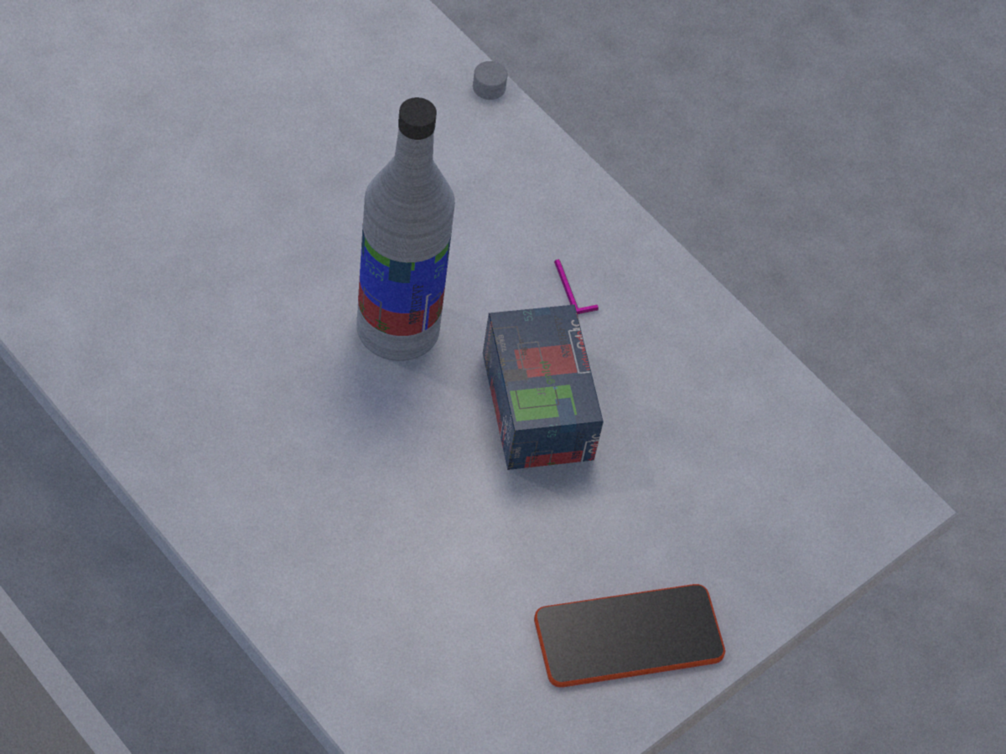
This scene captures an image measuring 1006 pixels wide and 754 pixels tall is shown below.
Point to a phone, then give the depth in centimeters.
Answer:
(629,635), 185.5 centimeters

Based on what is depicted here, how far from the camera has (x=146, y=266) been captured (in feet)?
6.65

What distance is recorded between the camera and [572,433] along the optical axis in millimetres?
1909

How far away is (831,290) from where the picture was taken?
120.27 inches

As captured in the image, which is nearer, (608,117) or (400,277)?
(400,277)

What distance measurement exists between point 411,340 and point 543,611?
0.28 m

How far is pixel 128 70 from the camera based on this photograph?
2.15 meters

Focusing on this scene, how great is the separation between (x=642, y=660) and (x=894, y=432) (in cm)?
117.5

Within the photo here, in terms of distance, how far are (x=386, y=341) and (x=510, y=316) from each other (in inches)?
4.45

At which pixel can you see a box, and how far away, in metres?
(541, 387), 1.915 metres

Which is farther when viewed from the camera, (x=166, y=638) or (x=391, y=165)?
(x=166, y=638)

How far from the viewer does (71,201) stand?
2059mm

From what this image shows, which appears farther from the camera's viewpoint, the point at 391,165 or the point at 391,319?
the point at 391,319

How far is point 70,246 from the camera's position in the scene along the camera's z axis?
203.1 cm

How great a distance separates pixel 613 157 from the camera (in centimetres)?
315.0

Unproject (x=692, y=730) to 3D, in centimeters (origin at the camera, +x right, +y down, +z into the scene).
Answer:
(22.8, 42.5, 267.1)

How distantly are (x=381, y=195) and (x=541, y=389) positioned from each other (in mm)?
224

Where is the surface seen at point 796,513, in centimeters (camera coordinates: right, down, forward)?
(25.7, 12.0, 194.5)

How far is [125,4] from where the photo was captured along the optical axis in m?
2.20
